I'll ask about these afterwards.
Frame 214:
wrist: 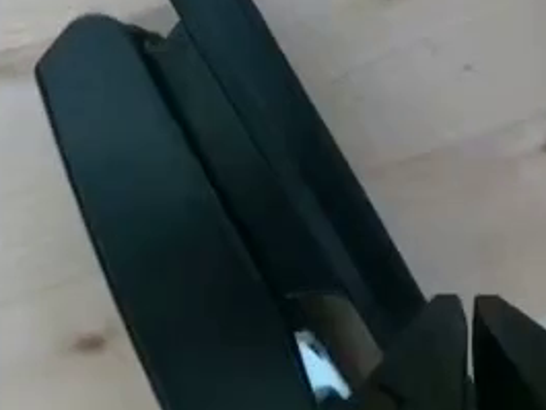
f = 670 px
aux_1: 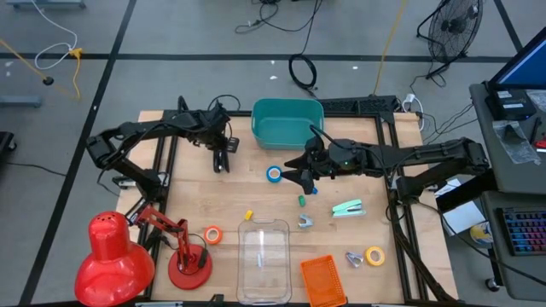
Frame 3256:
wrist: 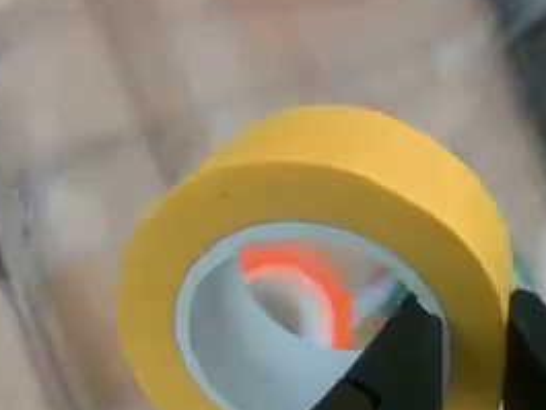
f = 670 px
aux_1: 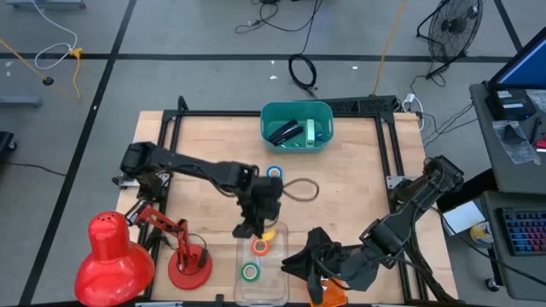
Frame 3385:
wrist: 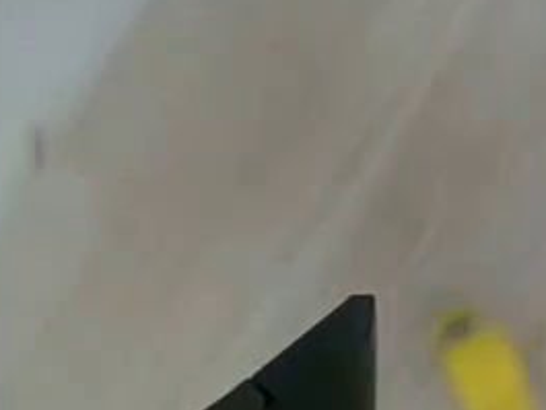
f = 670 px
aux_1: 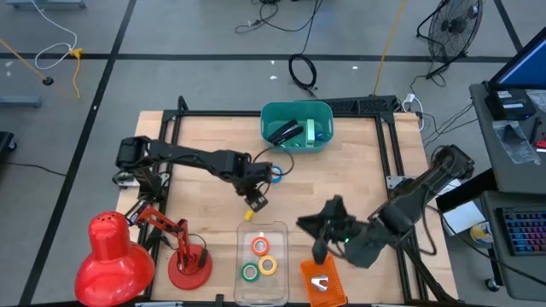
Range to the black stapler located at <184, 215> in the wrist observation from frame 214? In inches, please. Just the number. 4.4
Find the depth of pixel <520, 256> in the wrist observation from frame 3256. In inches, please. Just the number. 12.2
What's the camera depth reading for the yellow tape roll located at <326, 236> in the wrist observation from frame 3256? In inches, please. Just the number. 3.7
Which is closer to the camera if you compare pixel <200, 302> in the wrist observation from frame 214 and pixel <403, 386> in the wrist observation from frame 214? pixel <403, 386> in the wrist observation from frame 214
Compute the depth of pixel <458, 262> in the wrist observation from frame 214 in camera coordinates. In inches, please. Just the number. 5.9
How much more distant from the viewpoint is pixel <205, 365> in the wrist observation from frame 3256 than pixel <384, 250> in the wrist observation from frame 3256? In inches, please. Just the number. 0.9
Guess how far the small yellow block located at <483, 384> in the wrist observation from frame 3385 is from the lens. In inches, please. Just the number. 6.7
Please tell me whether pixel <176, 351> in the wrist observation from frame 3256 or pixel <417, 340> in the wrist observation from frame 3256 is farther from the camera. pixel <176, 351> in the wrist observation from frame 3256
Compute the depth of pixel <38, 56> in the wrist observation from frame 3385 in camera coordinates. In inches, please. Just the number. 6.9
